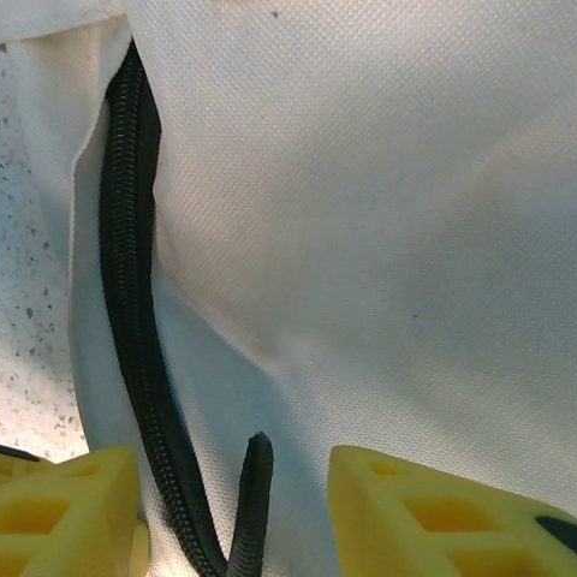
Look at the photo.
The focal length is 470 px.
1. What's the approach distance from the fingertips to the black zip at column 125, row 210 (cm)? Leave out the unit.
7.0
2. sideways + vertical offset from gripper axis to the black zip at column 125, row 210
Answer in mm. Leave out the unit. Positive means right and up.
-32, 32
